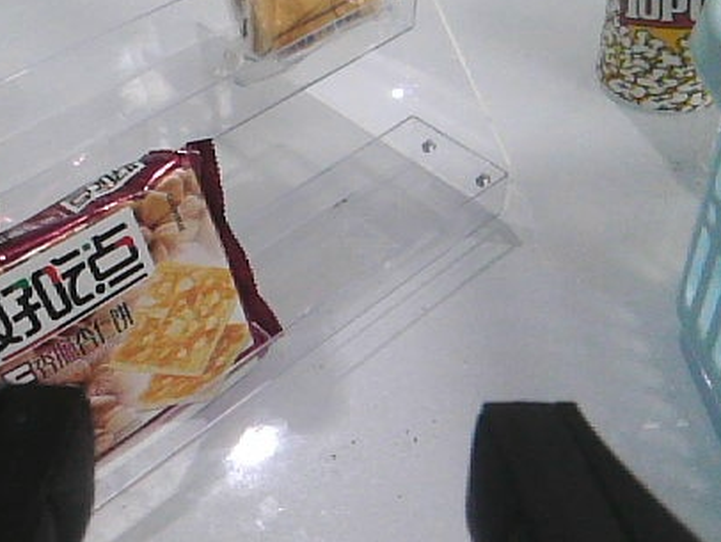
Find the distance between the spot at (x=398, y=47) and the camera. Report lengths in centimetres. Roughly is fine.
66 centimetres
How far away from the viewer does the spot at (x=624, y=27) sit? Report lengths in centimetres. Roughly is fine.
58 centimetres
What distance separates the spot at (x=290, y=192) from the camera? Report lengths in centimetres. Roughly is fine.
55 centimetres
How far is the spot at (x=336, y=199) from me, looking through this camera? Report lengths in centimetres. Roughly is fine.
55 centimetres
The spot at (x=379, y=134) and the spot at (x=538, y=308): which of them is farther from the lens?
the spot at (x=379, y=134)
what depth is the spot at (x=464, y=111) at
Report lengths in centimetres. Roughly is fine.
61 centimetres
